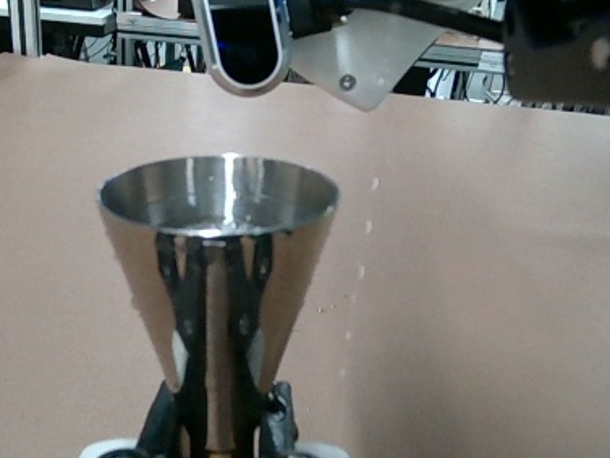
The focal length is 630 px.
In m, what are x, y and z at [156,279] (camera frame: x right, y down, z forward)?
(-0.026, 0.009, 0.110)

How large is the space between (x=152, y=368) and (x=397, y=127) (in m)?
0.649

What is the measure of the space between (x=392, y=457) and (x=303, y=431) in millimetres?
53

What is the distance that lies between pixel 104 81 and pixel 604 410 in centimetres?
86.9

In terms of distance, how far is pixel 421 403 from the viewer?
41.3 cm

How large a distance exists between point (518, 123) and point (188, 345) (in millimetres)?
1026

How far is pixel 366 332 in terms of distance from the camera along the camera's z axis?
1.559 ft

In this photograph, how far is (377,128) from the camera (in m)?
0.941

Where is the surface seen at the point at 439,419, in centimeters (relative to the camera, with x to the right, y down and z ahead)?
(8.3, 11.9, 40.3)

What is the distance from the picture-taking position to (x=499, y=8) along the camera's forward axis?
0.213 m

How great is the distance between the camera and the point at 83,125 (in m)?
0.815

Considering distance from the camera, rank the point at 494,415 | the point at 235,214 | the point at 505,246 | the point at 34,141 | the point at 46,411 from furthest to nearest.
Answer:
the point at 34,141 > the point at 505,246 > the point at 494,415 > the point at 46,411 > the point at 235,214

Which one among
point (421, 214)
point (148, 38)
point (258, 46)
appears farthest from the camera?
point (148, 38)

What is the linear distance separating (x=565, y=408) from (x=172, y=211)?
0.375 metres

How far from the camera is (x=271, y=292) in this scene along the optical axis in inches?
4.47

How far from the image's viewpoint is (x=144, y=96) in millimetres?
961

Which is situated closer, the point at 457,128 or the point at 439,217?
the point at 439,217

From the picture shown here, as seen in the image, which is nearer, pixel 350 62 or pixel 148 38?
pixel 350 62

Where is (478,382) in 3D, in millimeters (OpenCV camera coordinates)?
(117, 104, 440)

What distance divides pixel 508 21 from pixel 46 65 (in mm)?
1052

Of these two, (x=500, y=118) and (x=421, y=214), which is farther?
(x=500, y=118)

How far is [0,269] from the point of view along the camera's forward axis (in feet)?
1.603

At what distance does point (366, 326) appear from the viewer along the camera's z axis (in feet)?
1.587
